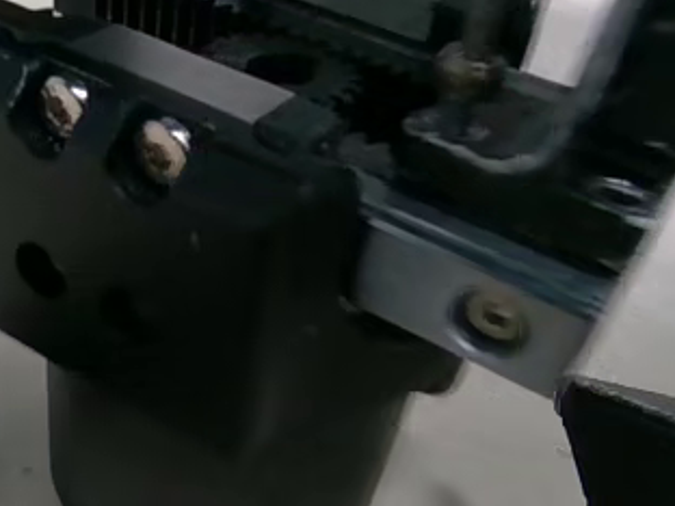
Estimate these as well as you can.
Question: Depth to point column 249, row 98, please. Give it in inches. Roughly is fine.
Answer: Approx. 3 inches

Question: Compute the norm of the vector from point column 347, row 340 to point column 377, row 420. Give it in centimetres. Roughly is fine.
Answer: Approx. 2 centimetres

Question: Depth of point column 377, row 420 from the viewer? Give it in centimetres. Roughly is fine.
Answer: Approx. 9 centimetres

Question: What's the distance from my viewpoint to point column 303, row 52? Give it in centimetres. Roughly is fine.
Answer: Approx. 9 centimetres

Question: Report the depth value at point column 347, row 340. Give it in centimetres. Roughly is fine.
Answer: Approx. 8 centimetres

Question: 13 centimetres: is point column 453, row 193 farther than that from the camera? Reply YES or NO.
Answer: NO

